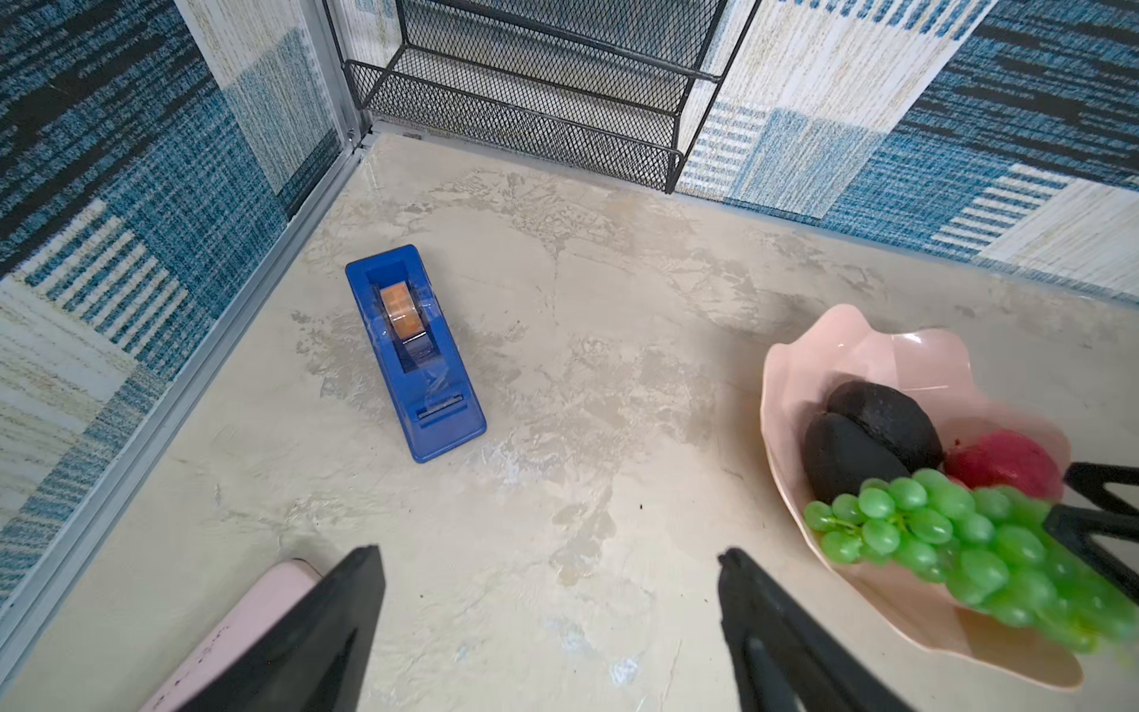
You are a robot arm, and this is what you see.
Supposing the image were spun a quarter turn four times, would the blue tape dispenser lie to the right or left of the blackish avocado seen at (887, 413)?

Left

If this photo is mirrored horizontally, which side of the blackish avocado will the blue tape dispenser be on, right or left?

Right

